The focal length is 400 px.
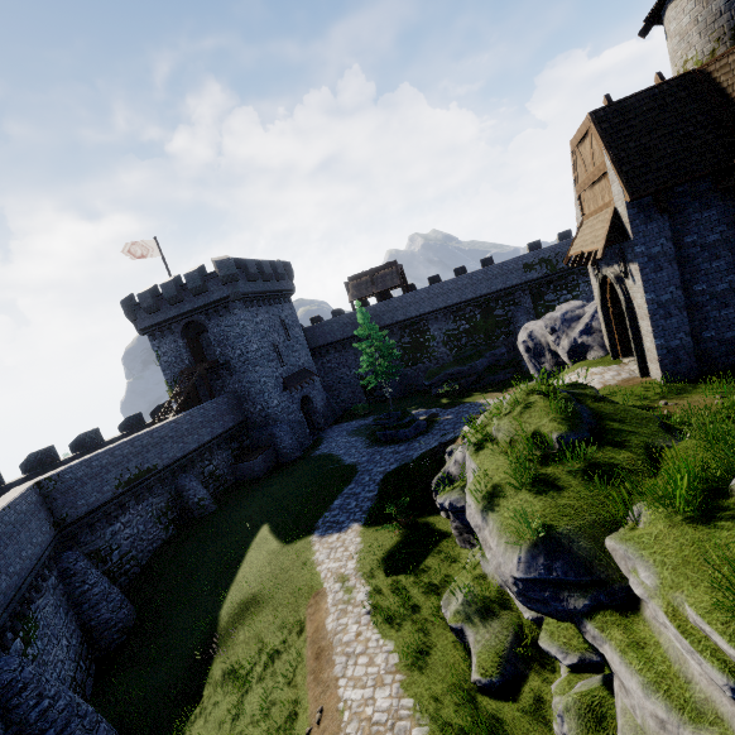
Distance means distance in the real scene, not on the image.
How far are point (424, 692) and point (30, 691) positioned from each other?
11887 millimetres

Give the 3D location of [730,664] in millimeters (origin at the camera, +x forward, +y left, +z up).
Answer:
(4267, -3996, -3279)

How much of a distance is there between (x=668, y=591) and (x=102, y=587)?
930 inches

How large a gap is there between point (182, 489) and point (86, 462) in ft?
21.7

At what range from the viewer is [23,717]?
38.4ft

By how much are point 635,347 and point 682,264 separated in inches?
122

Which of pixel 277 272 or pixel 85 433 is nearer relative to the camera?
pixel 85 433

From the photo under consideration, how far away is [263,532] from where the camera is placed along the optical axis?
2197 cm

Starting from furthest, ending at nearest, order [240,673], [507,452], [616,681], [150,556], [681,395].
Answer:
[150,556], [240,673], [681,395], [507,452], [616,681]

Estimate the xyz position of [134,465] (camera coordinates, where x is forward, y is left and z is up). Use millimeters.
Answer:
(24209, 13869, -5869)

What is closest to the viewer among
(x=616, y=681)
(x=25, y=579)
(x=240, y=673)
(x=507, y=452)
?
(x=616, y=681)

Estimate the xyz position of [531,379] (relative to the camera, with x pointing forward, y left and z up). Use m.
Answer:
(33.81, -13.81, -1.06)

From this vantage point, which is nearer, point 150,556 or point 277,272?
point 150,556

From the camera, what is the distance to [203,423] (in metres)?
30.3

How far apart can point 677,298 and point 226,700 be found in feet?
64.6

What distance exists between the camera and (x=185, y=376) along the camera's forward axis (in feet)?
109

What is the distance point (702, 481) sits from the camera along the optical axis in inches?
260

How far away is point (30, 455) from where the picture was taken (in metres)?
23.3

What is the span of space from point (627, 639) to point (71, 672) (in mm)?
20790

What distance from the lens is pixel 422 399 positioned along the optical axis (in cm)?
3844

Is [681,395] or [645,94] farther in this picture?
[645,94]

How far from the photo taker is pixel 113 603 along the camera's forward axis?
19678 mm

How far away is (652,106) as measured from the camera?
12609mm
